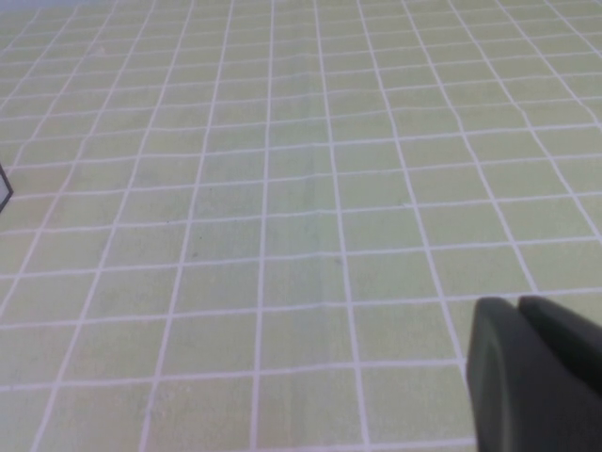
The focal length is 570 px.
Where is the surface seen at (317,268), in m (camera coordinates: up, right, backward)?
(-0.018, 0.011, -0.332)

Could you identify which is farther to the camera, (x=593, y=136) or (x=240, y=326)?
(x=593, y=136)

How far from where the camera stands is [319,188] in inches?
15.33

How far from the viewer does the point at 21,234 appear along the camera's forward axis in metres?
0.372

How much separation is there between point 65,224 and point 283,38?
0.318 meters

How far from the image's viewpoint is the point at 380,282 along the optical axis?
12.66 inches

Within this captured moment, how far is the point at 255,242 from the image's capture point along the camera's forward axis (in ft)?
1.152

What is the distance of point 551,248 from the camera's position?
1.111 ft

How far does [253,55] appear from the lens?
22.06 inches

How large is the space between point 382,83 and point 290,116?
95 mm

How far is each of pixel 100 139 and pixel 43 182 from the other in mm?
61

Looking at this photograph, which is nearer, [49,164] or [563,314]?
[563,314]

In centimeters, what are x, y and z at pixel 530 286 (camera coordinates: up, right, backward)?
(-2.7, 12.7, -31.7)

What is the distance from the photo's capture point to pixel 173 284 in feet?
1.077

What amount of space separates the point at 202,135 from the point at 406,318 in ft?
0.770

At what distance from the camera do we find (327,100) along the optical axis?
481mm

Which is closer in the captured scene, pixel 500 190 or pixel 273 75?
pixel 500 190

